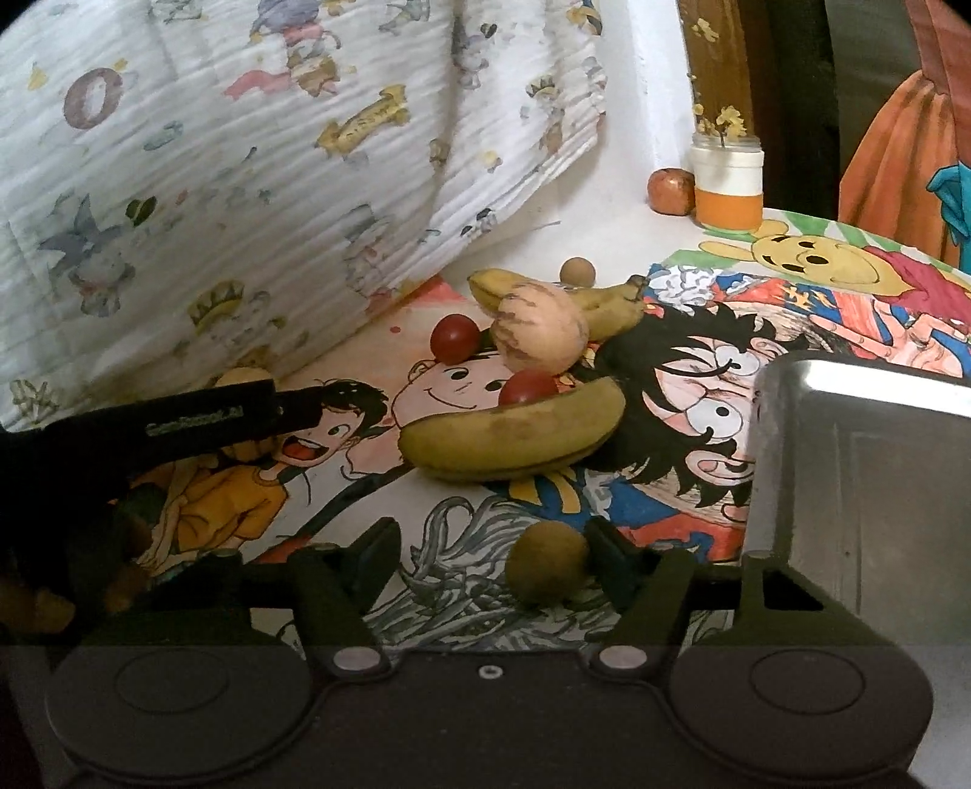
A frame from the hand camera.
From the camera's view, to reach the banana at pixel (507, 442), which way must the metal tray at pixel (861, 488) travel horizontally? left
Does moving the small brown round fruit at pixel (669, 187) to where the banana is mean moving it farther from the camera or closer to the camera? closer
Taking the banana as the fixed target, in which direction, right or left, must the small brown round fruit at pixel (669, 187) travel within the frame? left
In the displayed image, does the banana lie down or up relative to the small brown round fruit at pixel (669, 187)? down
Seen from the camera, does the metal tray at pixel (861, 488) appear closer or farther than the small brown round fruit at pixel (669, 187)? closer
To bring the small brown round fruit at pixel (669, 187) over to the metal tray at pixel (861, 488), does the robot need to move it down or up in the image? down
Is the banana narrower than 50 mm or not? yep
